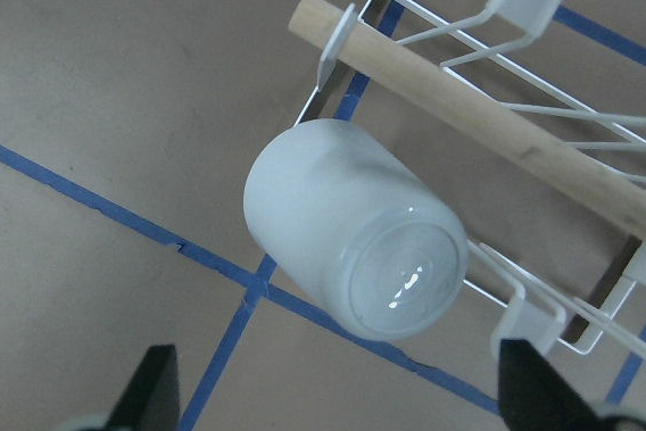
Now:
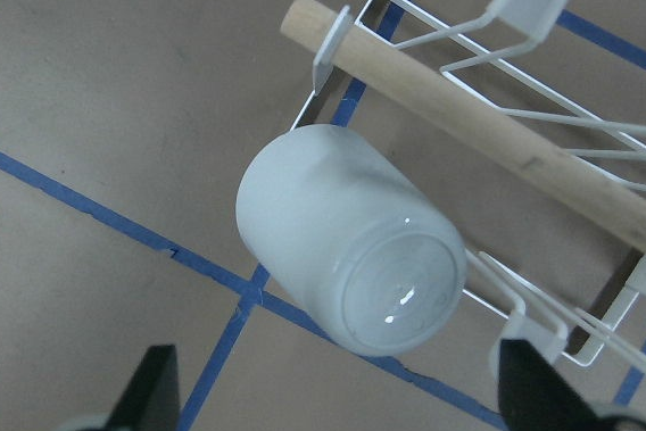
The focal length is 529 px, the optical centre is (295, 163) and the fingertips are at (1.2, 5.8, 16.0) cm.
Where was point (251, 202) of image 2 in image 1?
[259, 195]
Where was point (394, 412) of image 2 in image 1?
[397, 401]
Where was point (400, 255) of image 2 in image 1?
[404, 243]
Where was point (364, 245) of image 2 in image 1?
[370, 233]
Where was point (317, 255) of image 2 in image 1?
[324, 244]
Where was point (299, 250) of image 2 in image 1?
[308, 239]
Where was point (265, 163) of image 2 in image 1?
[272, 157]
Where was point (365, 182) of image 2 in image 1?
[370, 173]
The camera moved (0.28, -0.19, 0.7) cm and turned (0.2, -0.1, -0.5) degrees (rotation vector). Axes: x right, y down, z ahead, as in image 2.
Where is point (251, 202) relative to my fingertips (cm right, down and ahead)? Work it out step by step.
In image 1: (259, 195)
Lens distortion: small
Without the rotation = (259, 195) rotated by (-0.2, 0.1, 0.5) degrees = (260, 197)
Shift in x = 260 − 251 = 9 px, too small to triangulate
Estimated depth ≈ 22.6 cm
Right of the camera = (x − centre x) × depth / focal length = (251 − 295) × 22.6 / 529 = -1.9 cm
Down from the camera = (y − centre y) × depth / focal length = (202 − 163) × 22.6 / 529 = 1.7 cm
From the fingertips = (right, down, depth) − fingertips = (-1.9, 1.7, 22.6) − (1.2, 5.8, 16.0) = (-3.1, -4.1, 6.6) cm
Is that point where the fingertips would close? no
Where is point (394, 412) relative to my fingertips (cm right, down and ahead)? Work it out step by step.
In image 1: (397, 401)
Lens distortion: small
Without the rotation = (397, 401) rotated by (-0.2, 0.1, 0.5) degrees = (396, 404)
Shift in y = 404 − 412 = -8 px, too small to triangulate
Estimated depth ≈ 33.8 cm
Right of the camera = (x − centre x) × depth / focal length = (394 − 295) × 33.8 / 529 = 6.3 cm
Down from the camera = (y − centre y) × depth / focal length = (412 − 163) × 33.8 / 529 = 15.9 cm
From the fingertips = (right, down, depth) − fingertips = (6.3, 15.9, 33.8) − (1.2, 5.8, 16.0) = (5.1, 10.1, 17.8) cm
Is that point where the fingertips would close? no
